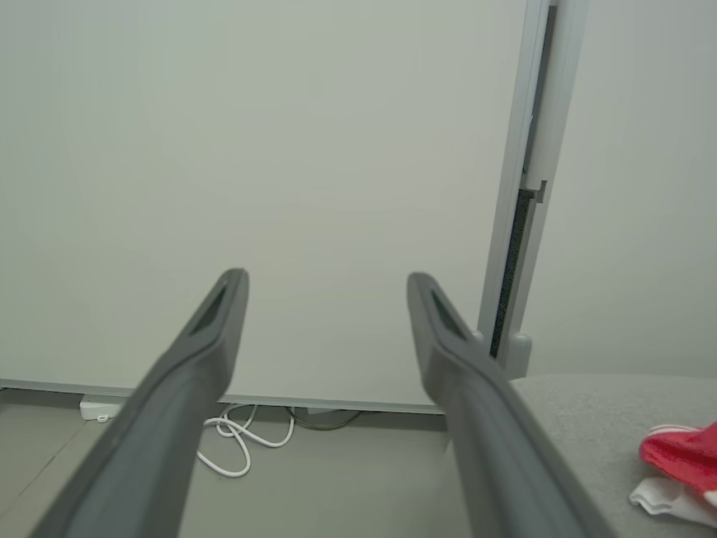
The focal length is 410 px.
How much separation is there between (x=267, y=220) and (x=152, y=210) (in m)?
0.19

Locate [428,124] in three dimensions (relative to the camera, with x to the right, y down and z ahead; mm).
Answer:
(100, -210, 588)

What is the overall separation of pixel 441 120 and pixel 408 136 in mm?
51

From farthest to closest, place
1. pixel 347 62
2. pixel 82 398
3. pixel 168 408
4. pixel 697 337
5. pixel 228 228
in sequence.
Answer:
pixel 82 398, pixel 697 337, pixel 228 228, pixel 347 62, pixel 168 408

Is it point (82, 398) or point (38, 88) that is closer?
point (38, 88)

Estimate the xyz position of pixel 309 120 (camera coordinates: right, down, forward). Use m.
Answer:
(-0.073, -0.218, 0.585)

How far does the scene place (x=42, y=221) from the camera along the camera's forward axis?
641 mm

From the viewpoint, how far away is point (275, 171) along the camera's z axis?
2.008ft

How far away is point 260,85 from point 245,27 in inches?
3.01

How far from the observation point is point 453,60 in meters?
0.56

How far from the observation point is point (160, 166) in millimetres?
608

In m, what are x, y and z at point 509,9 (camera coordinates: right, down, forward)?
(0.199, -0.344, 0.533)

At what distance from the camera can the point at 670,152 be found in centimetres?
59.8

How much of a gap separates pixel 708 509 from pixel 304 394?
2.023ft

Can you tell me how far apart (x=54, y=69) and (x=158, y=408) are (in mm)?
718

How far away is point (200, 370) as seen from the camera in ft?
0.25

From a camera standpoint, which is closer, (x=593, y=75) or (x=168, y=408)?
(x=168, y=408)

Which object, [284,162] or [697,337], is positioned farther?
[697,337]

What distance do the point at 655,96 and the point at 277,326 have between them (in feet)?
2.20

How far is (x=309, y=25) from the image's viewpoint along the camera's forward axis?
538mm

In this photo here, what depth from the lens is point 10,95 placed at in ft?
1.85

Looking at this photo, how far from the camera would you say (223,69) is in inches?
21.95

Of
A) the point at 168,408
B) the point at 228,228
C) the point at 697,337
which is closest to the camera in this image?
the point at 168,408
